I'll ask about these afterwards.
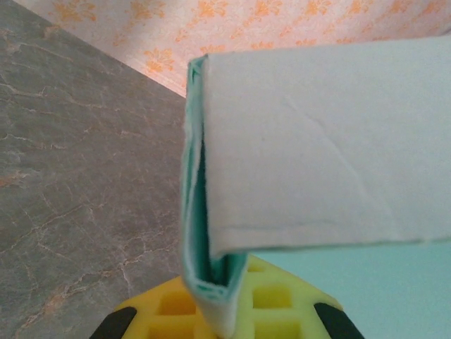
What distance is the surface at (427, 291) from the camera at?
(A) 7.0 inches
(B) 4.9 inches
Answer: B
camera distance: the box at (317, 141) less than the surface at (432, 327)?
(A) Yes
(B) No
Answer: A
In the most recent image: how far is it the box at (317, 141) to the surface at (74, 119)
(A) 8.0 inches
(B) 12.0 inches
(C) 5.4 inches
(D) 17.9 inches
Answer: B
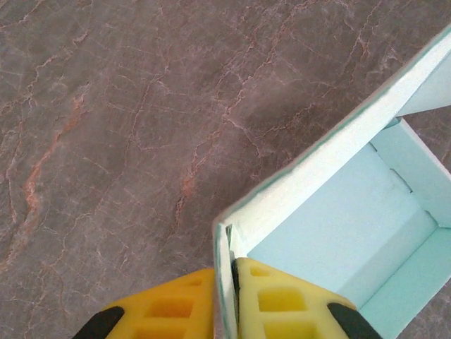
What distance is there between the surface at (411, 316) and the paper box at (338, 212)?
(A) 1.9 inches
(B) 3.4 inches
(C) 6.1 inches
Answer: B
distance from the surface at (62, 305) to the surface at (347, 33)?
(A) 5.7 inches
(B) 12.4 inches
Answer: B
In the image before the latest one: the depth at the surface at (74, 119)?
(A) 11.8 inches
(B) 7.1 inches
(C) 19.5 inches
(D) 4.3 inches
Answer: A
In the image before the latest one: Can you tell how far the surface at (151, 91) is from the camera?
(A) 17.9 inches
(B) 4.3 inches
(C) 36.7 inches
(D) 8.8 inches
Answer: A
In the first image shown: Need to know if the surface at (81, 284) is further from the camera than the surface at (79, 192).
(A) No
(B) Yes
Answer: A
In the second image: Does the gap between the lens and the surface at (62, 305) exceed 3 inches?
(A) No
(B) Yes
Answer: B
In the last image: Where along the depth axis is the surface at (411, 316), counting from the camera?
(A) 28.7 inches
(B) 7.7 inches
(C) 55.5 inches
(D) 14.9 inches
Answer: B
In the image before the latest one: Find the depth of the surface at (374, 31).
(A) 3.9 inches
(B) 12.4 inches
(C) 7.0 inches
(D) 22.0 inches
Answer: D
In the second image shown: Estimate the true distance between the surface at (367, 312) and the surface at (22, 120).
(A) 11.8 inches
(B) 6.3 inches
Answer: A
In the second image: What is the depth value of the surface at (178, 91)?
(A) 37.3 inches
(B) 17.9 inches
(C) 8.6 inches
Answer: C
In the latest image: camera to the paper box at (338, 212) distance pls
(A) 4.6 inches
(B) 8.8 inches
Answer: B
